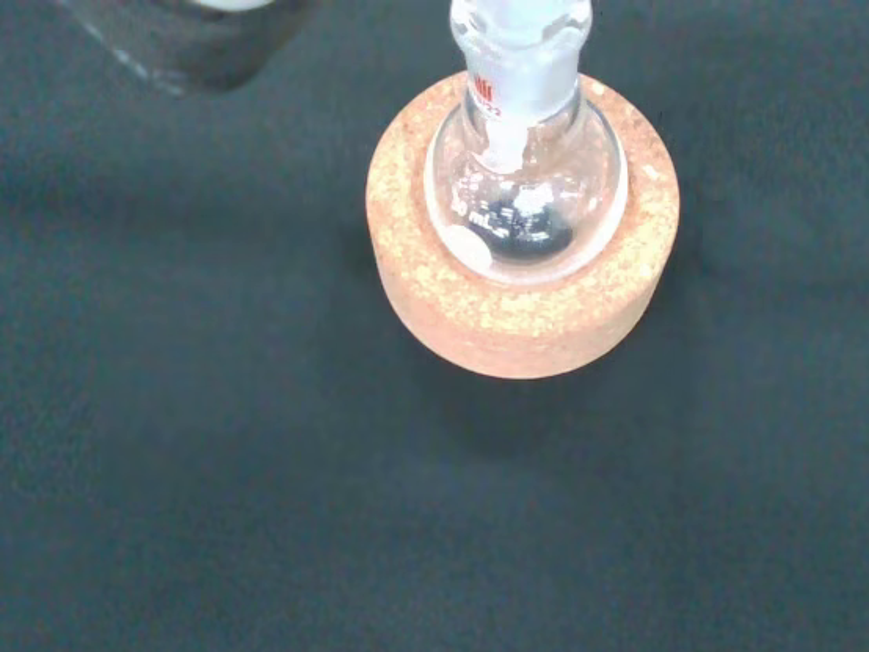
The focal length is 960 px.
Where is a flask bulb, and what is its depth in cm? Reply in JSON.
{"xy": [526, 181], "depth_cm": 21.8}
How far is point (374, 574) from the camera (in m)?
0.234
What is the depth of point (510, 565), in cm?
23.6
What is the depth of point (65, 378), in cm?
24.8
